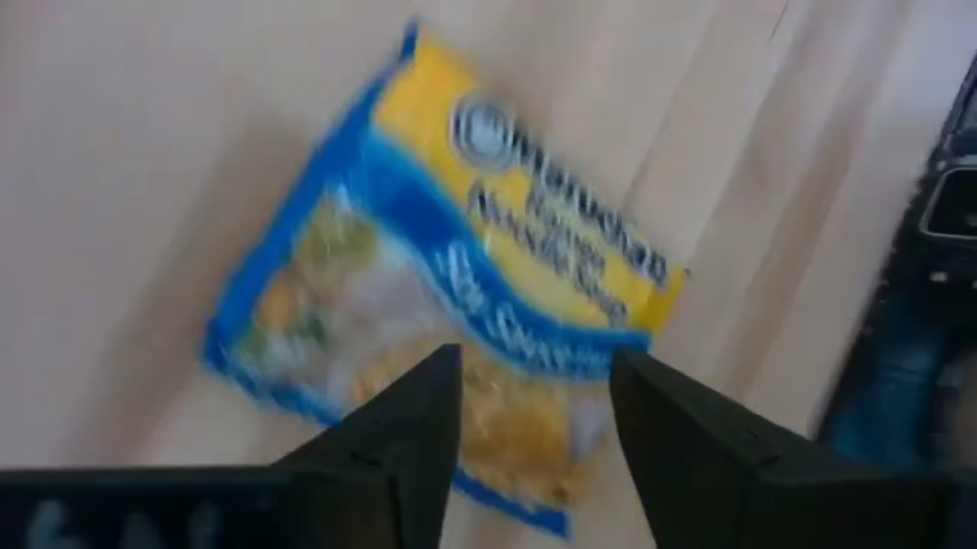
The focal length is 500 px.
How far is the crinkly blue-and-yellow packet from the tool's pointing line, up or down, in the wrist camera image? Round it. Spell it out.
Up two centimetres.
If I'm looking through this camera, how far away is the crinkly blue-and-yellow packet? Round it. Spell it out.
Thirteen centimetres.
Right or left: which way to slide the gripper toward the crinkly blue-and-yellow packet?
Left.
